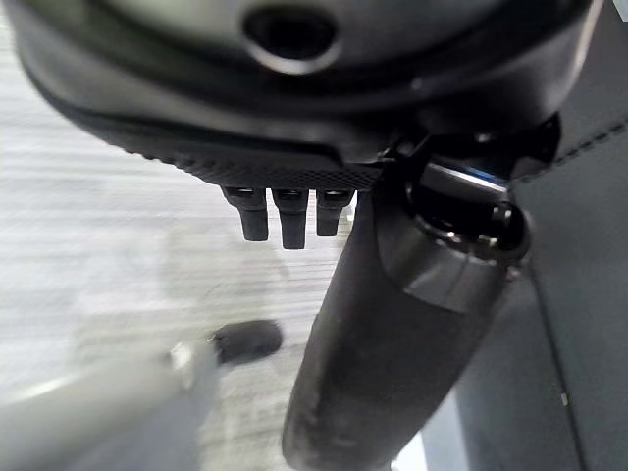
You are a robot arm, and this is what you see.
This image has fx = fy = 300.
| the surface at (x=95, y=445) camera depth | 0.107 meters |
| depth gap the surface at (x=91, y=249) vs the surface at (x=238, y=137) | 0.462 meters |
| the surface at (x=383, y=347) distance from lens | 0.061 meters |
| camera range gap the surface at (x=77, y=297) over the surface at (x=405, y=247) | 0.442 meters |
